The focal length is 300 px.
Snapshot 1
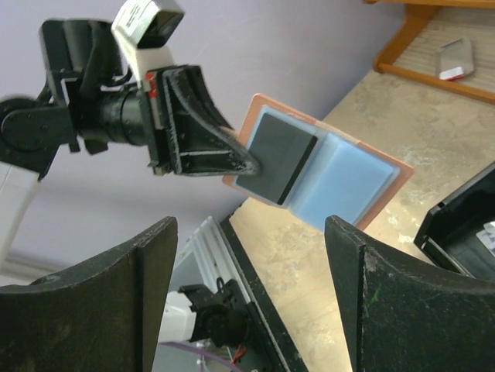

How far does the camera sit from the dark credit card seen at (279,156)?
288mm
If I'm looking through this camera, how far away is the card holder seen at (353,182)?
277mm
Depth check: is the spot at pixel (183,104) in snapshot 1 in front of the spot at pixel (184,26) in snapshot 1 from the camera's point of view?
yes
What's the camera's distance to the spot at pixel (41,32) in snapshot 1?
280mm
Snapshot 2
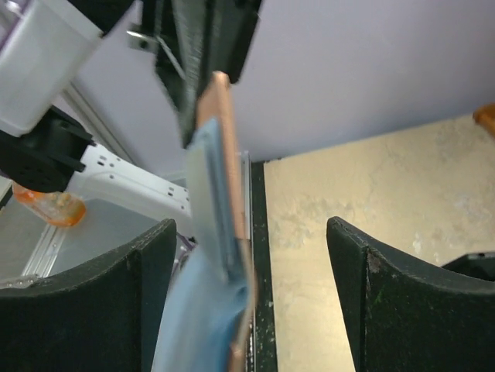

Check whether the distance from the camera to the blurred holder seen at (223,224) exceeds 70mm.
yes
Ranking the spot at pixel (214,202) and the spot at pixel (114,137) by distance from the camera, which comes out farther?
the spot at pixel (114,137)
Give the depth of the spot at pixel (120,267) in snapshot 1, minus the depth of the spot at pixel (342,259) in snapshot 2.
-34mm
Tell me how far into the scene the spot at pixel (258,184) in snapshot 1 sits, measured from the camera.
309mm
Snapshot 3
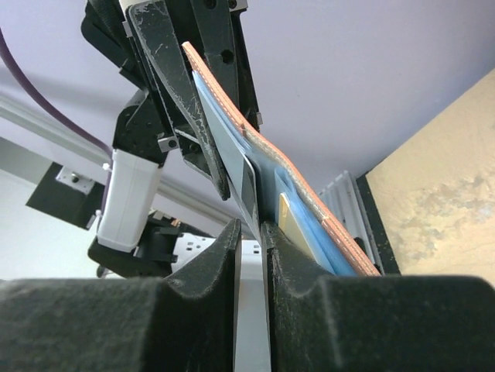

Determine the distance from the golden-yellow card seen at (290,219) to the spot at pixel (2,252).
3045mm
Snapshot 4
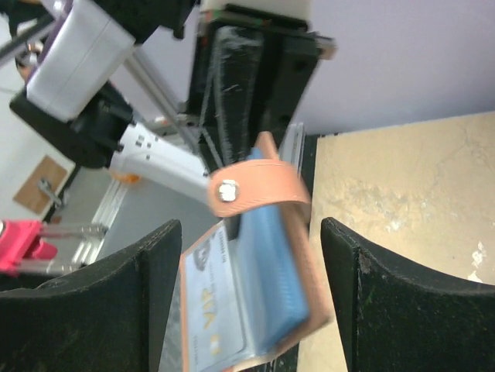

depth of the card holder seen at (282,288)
126mm
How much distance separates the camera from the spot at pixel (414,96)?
602mm
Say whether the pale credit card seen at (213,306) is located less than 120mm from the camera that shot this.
no
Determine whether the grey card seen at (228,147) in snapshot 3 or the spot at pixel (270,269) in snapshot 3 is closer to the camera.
the spot at pixel (270,269) in snapshot 3
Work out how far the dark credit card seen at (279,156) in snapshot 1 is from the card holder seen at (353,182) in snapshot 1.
72mm
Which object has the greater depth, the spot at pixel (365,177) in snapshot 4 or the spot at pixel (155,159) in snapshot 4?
the spot at pixel (365,177) in snapshot 4
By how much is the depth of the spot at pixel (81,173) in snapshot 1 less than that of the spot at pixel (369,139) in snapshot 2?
120mm
